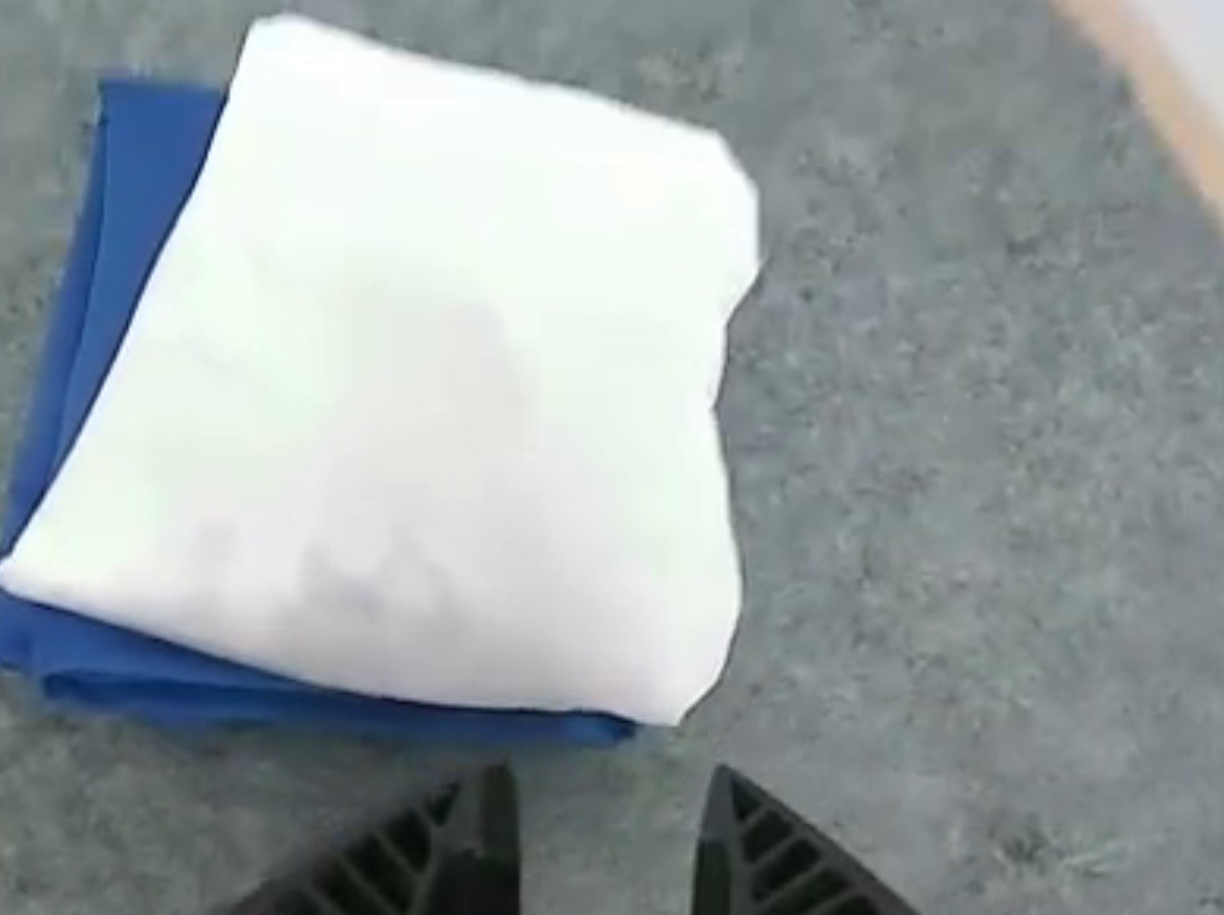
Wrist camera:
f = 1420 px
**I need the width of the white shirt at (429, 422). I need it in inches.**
~4.8 inches

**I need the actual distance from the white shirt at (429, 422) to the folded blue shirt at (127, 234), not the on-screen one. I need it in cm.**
~7.5 centimeters

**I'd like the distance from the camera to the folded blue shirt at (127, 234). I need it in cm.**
~29.2 centimeters

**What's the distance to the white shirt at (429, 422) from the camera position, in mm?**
~279 millimeters

